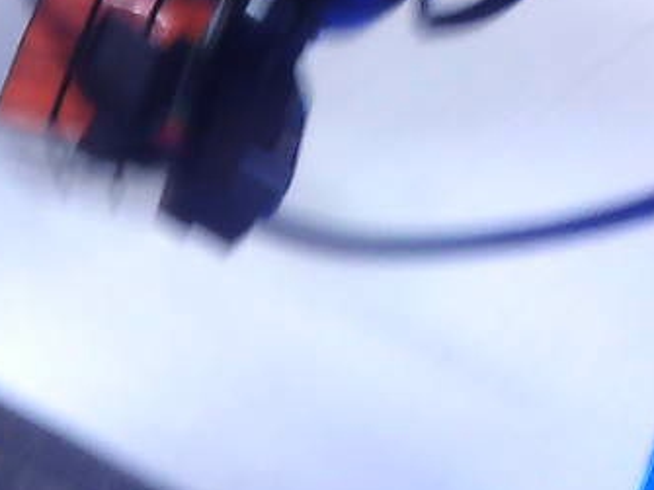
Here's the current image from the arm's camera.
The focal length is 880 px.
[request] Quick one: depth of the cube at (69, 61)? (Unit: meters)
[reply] 0.269 meters
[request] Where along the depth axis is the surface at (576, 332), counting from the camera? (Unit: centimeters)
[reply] 34.5 centimeters
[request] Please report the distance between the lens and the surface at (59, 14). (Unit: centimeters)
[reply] 27.3 centimeters
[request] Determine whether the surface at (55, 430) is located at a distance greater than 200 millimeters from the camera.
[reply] Yes
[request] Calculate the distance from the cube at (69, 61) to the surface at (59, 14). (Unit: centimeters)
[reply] 1.7 centimeters
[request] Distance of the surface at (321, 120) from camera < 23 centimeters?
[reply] No
